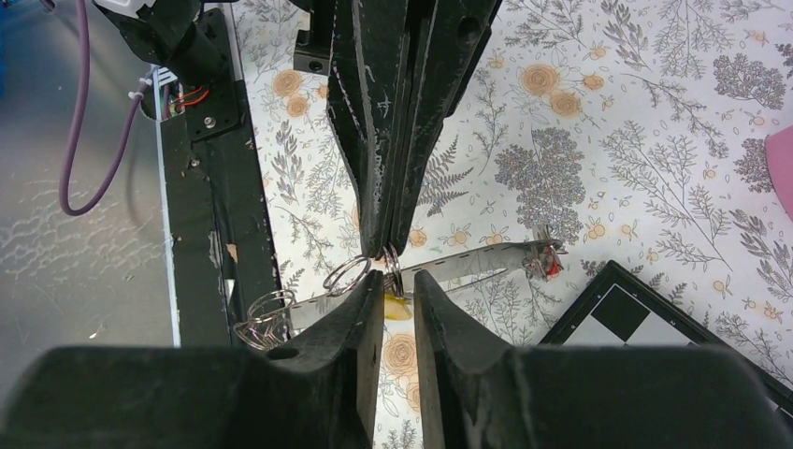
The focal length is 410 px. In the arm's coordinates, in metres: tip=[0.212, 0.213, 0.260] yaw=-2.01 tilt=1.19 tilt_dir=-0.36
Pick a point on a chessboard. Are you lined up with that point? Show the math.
Chessboard: at (620, 315)
Going straight down, the gripper lands at: (451, 327)
Gap right in the picture ≈ 0.146 m
Gap up in the picture ≈ 0.005 m
Picture right, in the arm's axes = (cos(yaw), sin(yaw)) = (cos(-2.01), sin(-2.01)) = (-0.425, -0.905)
Picture up, in the arm's axes = (-sin(yaw), cos(yaw)) = (0.905, -0.425)
Move = gap right · picture right + gap up · picture up = 0.146 · (-0.425, -0.905) + 0.005 · (0.905, -0.425) = (-0.058, -0.134) m
Goal = tip + move = (0.212, 0.213) + (-0.058, -0.134) = (0.154, 0.079) m
Length of the move = √((-0.058)² + (-0.134)²) = 0.146 m
Lined up (within 0.02 m)? 0.146 ≥ 0.02, so no
